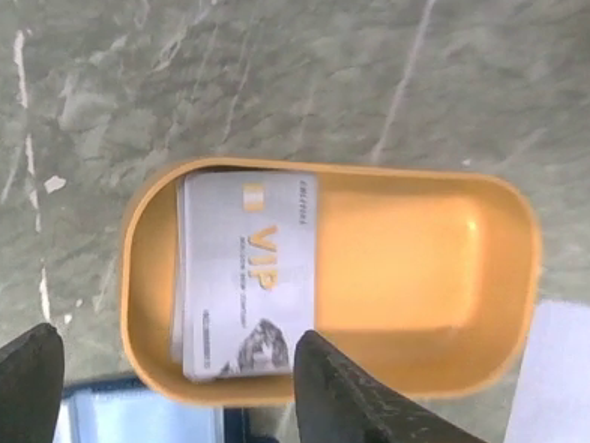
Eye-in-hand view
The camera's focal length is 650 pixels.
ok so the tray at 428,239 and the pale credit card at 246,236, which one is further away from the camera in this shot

the tray

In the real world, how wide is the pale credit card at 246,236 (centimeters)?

5.7 cm

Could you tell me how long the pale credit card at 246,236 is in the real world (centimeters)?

8.7 cm

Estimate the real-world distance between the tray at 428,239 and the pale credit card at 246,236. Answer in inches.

4.3 in

